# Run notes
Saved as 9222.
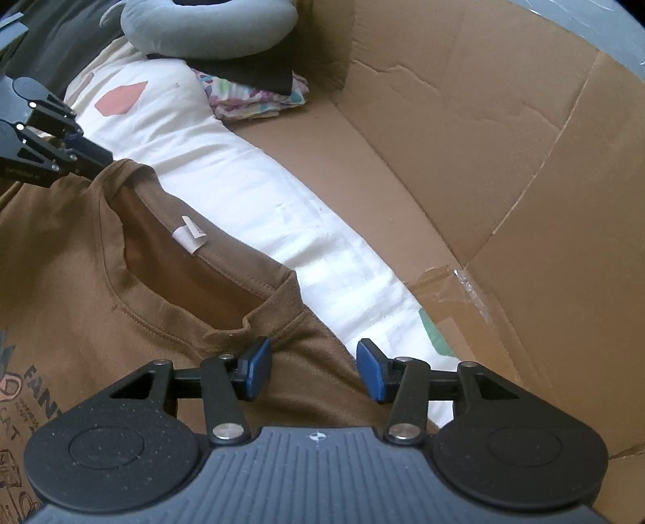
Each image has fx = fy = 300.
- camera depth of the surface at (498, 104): 6.1 inches
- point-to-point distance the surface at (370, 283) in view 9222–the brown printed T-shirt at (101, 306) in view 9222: 6.5 inches
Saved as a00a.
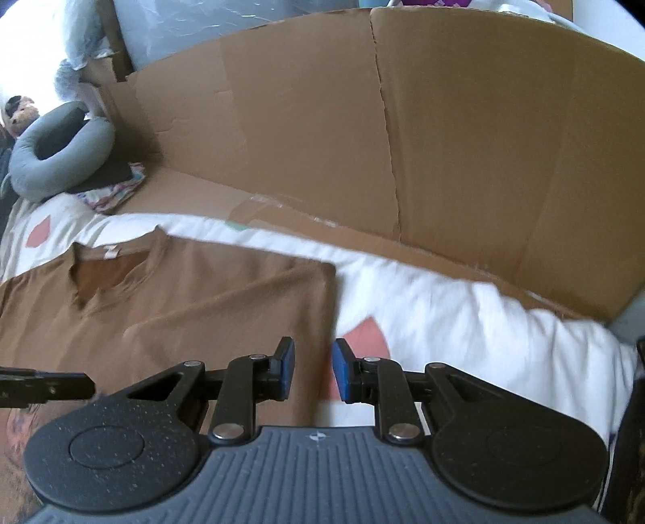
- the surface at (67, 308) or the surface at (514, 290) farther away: The surface at (67, 308)
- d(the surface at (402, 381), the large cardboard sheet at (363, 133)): 7.8 inches
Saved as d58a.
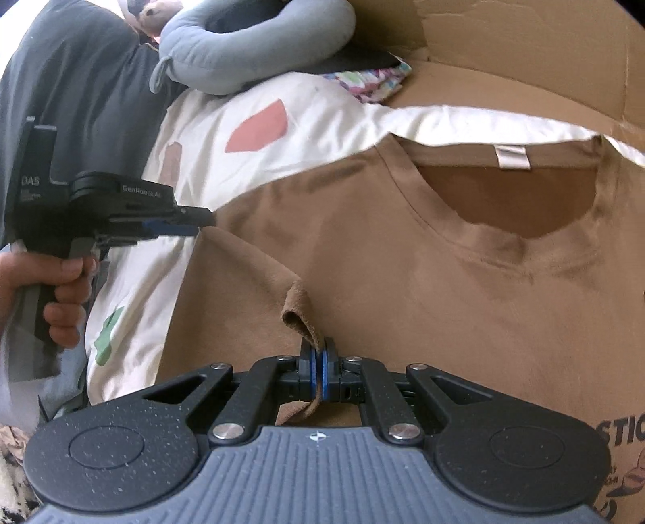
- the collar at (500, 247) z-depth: 6.0 inches
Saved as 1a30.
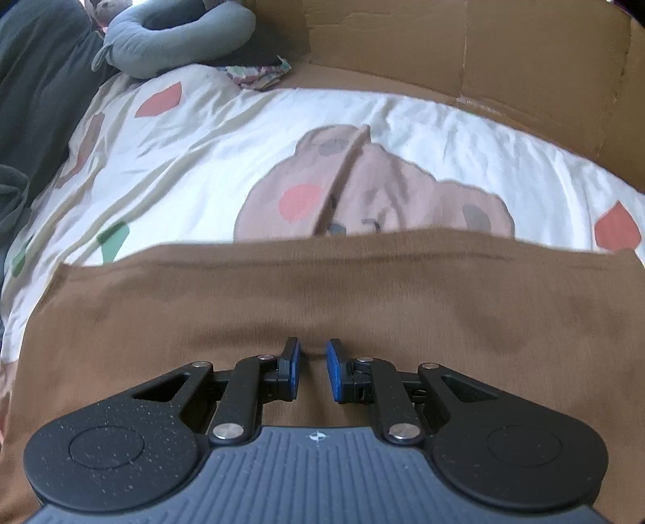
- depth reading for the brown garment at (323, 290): 7.0 inches
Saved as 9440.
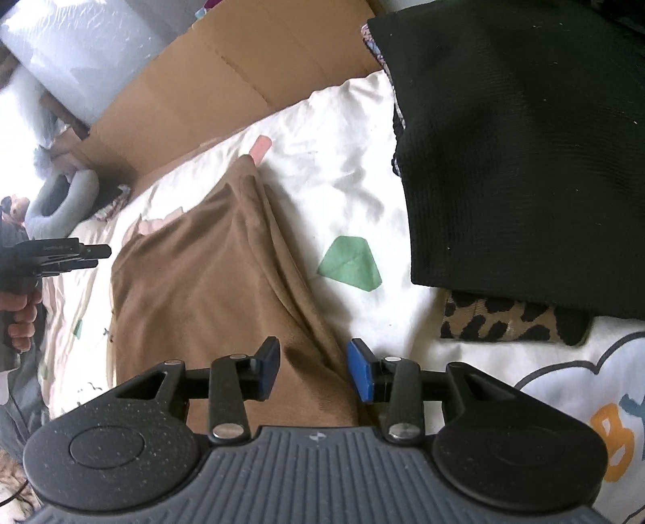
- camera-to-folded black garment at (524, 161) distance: 4.5 inches
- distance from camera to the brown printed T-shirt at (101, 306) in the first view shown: 5.5 inches
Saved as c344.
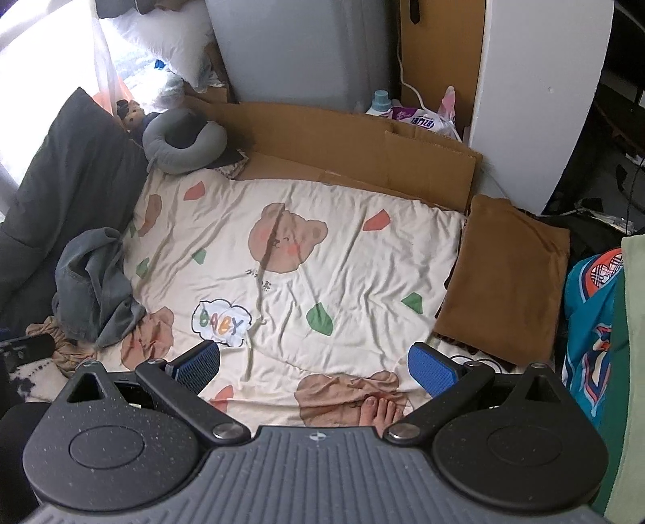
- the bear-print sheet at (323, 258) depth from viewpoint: 28.2 inches
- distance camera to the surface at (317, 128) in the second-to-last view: 13.0 inches
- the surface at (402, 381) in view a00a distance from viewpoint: 3.1 inches
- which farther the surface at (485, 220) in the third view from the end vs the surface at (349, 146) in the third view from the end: The surface at (349, 146) in the third view from the end
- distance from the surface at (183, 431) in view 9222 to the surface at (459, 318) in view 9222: 7.8 inches
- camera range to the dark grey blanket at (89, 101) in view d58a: 12.2 inches
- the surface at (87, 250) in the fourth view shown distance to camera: 10.0 inches
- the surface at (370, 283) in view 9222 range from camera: 7.5 inches
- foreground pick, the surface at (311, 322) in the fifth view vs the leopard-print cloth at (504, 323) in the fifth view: The leopard-print cloth at (504, 323) in the fifth view
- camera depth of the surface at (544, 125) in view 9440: 4.0 inches
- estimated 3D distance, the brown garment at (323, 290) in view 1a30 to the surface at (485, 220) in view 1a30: 5.2 inches
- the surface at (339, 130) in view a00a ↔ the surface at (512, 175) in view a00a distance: 5.7 inches
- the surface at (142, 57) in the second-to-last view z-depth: 16.2 inches
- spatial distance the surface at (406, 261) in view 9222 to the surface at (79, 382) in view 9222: 9.3 inches
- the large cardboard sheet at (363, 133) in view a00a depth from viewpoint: 8.6 inches
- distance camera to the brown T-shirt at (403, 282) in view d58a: 7.1 inches
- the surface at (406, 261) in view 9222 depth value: 8.9 inches
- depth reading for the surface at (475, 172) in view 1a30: 8.9 inches
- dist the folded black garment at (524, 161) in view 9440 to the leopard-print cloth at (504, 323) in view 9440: 3.4 inches
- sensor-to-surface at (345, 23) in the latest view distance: 21.4 inches
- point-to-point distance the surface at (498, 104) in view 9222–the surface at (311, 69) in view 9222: 12.9 inches
